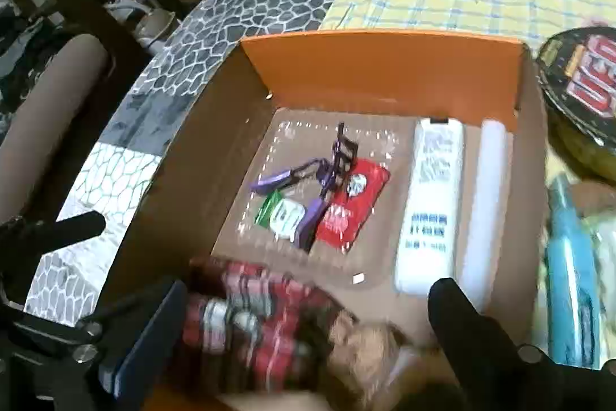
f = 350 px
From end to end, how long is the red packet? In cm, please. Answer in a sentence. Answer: I'd say 7.6 cm.
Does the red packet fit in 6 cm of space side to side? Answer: yes
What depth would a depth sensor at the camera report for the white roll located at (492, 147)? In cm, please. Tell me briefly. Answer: Estimated at 24.6 cm.
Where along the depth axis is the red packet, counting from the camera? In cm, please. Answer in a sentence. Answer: The camera is 27.4 cm from the red packet.
